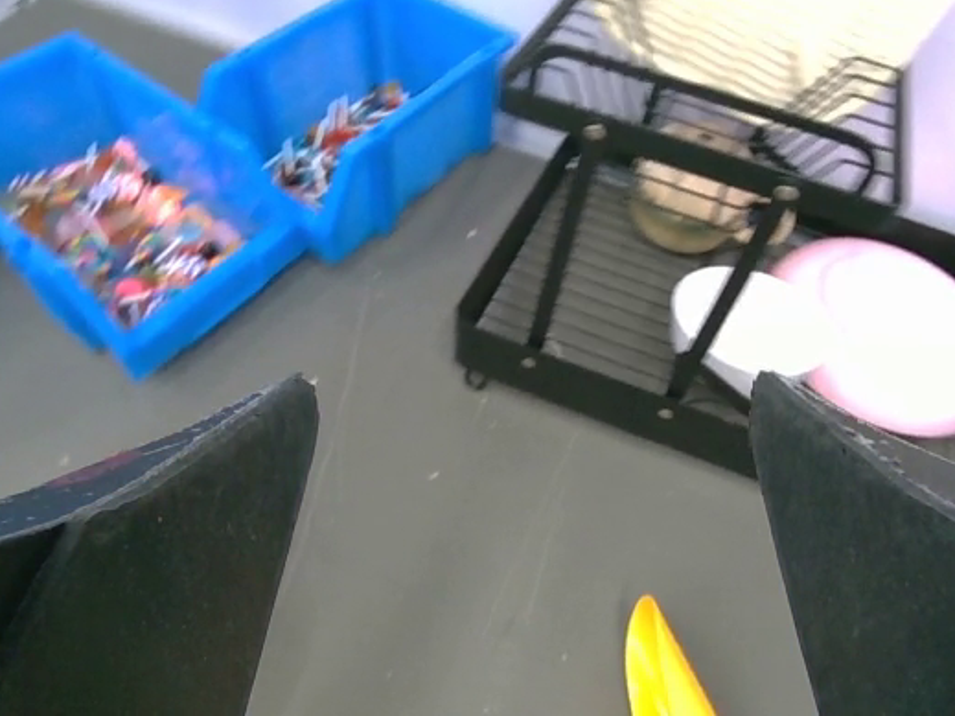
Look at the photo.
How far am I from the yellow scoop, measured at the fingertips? 304 mm.
